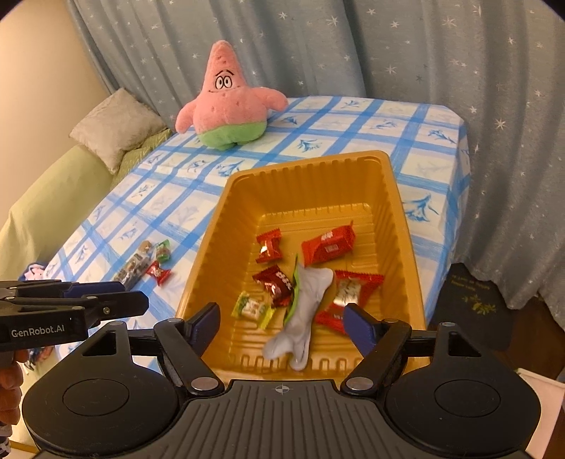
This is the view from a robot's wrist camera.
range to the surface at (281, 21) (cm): 60.9
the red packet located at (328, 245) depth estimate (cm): 28.3
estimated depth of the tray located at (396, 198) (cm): 24.7
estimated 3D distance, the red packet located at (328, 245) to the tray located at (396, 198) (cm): 8.8
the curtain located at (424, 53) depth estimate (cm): 45.0
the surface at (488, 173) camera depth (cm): 58.9
